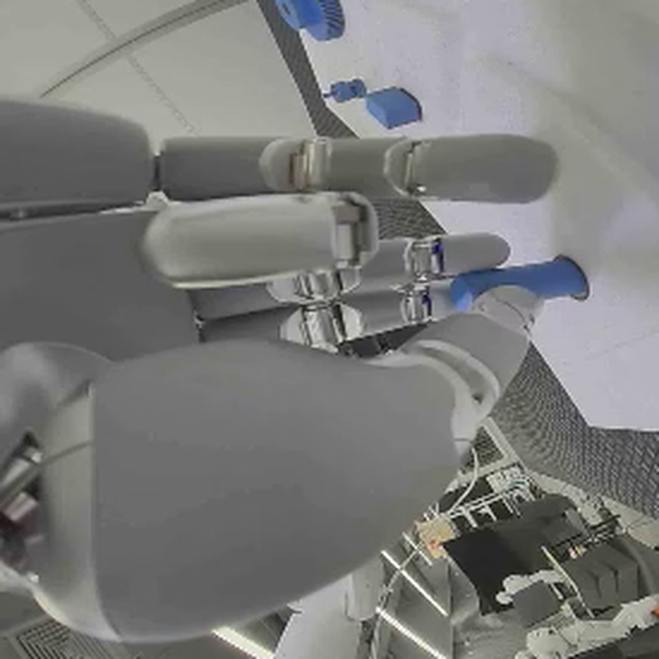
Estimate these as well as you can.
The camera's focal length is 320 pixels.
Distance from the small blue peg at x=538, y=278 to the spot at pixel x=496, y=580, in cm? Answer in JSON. {"answer_cm": 267}
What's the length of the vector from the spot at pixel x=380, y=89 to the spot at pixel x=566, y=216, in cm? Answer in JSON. {"answer_cm": 14}
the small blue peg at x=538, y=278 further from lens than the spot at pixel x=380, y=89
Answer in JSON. {"answer": false}
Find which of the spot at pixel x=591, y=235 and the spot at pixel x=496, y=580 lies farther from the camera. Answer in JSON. {"answer": "spot at pixel x=496, y=580"}
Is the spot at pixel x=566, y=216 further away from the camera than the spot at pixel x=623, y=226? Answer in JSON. {"answer": true}
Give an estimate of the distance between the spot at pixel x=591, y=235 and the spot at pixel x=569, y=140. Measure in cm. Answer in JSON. {"answer_cm": 4}
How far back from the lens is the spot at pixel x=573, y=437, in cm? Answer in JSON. {"answer_cm": 22}
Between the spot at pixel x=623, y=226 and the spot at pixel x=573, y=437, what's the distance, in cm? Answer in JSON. {"answer_cm": 21}
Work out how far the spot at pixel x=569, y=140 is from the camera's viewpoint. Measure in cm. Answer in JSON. {"answer_cm": 8}
